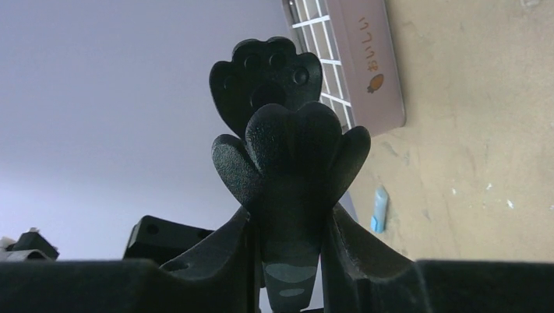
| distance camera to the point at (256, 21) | 709 mm. |
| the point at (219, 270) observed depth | 65 mm. |
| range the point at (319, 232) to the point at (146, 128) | 665 mm. |
